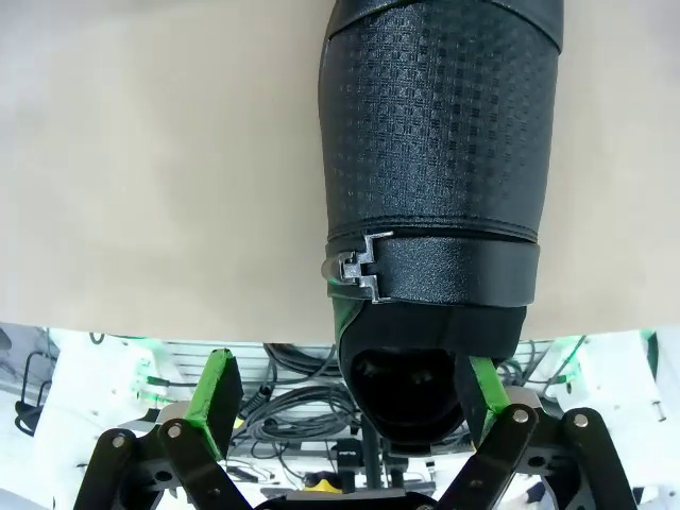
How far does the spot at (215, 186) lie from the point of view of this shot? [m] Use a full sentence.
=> The spot at (215, 186) is at a depth of 0.189 m.
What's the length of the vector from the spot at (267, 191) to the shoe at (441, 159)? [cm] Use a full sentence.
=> As the crow flies, the spot at (267, 191) to the shoe at (441, 159) is 10.6 cm.
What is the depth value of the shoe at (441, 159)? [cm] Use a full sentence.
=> The range from the camera to the shoe at (441, 159) is 11.0 cm.
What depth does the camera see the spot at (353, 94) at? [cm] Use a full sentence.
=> From where the picture was taken, the spot at (353, 94) is about 12.1 cm away.
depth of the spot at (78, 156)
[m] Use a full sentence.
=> The spot at (78, 156) is at a depth of 0.171 m.
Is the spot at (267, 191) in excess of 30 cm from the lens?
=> no
